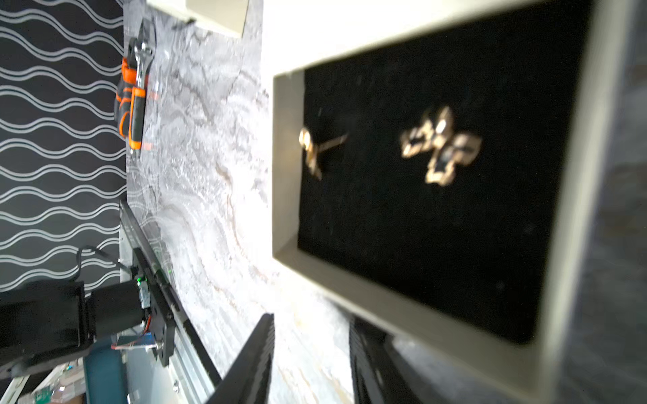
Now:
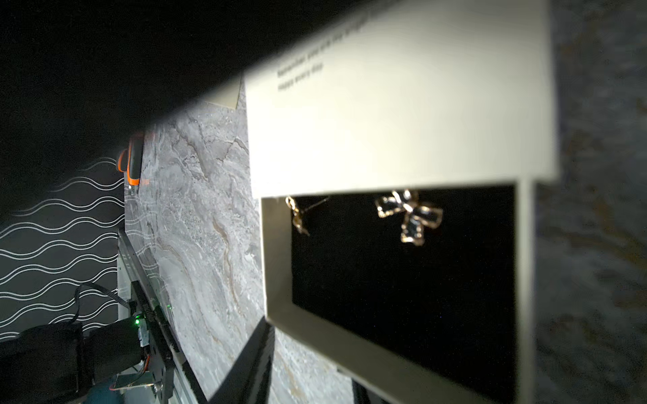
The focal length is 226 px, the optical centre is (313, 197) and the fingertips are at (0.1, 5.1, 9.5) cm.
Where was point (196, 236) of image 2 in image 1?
[198, 186]
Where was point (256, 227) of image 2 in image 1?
[261, 160]
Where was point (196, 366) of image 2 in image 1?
[197, 320]
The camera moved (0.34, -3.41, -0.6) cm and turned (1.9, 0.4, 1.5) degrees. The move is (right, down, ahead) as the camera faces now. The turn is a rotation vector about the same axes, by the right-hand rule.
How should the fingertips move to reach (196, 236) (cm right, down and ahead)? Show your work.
Same point in image 1: (198, 186)
Lens distortion: small, but non-square pixels can throw off triangulation
Depth by eye ≈ 21.7 cm
Right of the camera ≈ -11.2 cm
Down from the camera ≈ 3.5 cm
From the fingertips = (right, down, depth) - fingertips = (-11.2, 3.5, 21.7) - (0.1, 5.1, 9.5) = (-11.3, -1.6, 12.2) cm
Would the fingertips close on that exact spot? no
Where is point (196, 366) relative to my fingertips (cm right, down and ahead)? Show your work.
Same point in image 1: (197, 320)
Lens distortion: small, but non-square pixels can throw off triangulation
Depth by eye ≈ 23.5 cm
Right of the camera ≈ -12.1 cm
Down from the camera ≈ 16.4 cm
From the fingertips = (right, down, depth) - fingertips = (-12.1, 16.4, 23.5) - (0.1, 5.1, 9.5) = (-12.2, 11.3, 14.0) cm
Would the fingertips close on that exact spot? no
